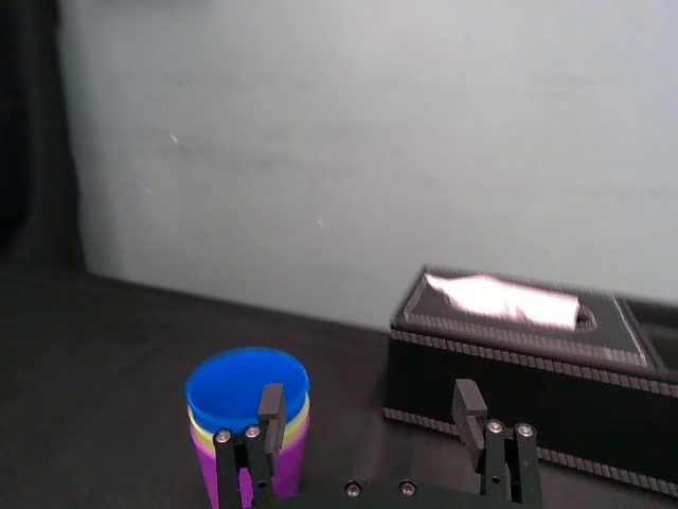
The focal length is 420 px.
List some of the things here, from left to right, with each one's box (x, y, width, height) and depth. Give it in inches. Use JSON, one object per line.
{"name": "blue plastic cup", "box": [185, 348, 124, 85], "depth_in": 9.8}
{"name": "yellow plastic cup", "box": [188, 394, 122, 59], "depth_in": 8.4}
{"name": "purple plastic cup", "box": [190, 418, 120, 91], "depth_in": 8.8}
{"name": "black leather tissue box", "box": [383, 267, 295, 230], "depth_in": 10.6}
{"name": "white tissue", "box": [426, 275, 153, 56], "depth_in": 13.3}

